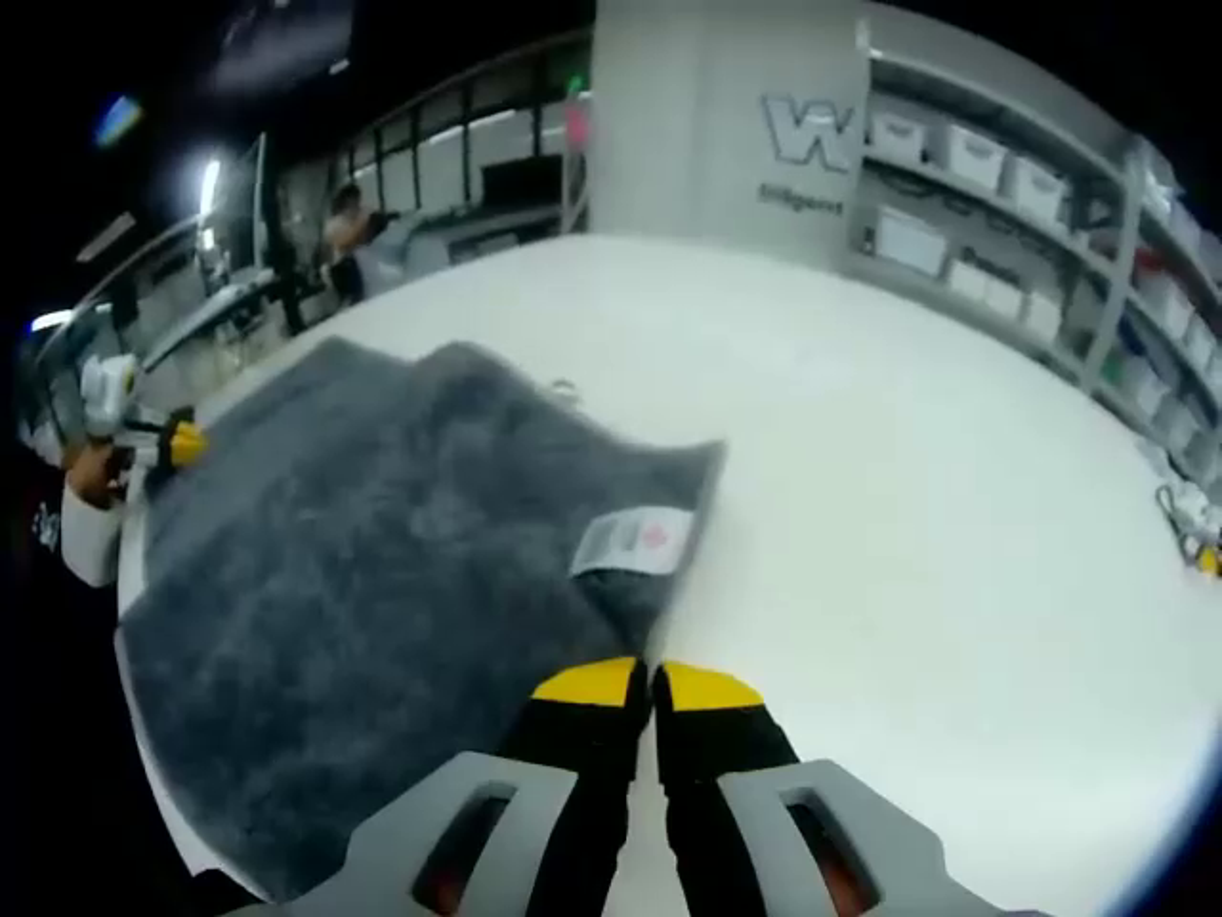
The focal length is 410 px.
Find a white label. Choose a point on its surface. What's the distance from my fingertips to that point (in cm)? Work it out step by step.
Where the fingertips would meet: at (670, 641), depth: about 12.8 cm
White label: at (642, 539), depth: about 13.5 cm
Forward = object depth - fingertip depth = 13.5 - 12.8 = 0.7 cm
Right of the fingertips: about -0.9 cm
Down from the fingertips: about -3.4 cm
Total distance = sqrt(forward^2 + right^2 + down^2) = sqrt(0.7^2 + (-0.9)^2 + (-3.4)^2) = 3.6 cm
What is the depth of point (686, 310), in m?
0.45
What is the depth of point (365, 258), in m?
1.81
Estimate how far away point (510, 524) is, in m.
0.15
